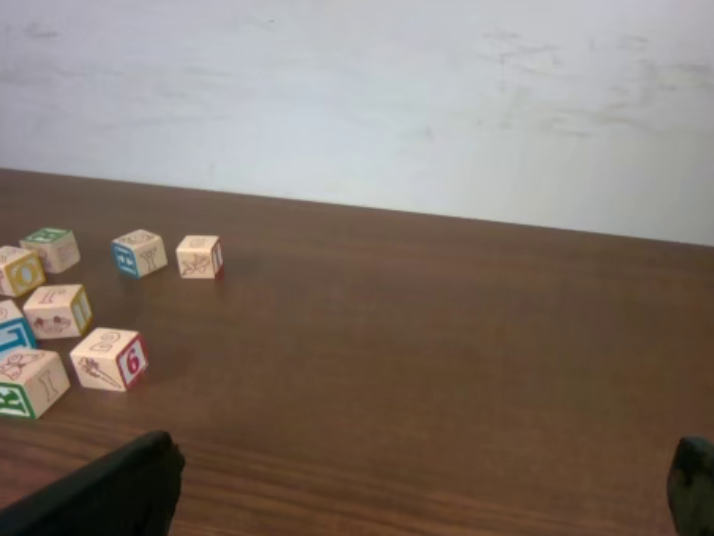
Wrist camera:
**how much to nudge the hand left or right for the pale wooden block at column 24, row 383**
Left: 23.7 cm

**How far ahead, along the approach direction, is the pale wooden block at column 24, row 383 from the gripper fingers?**
17.2 cm

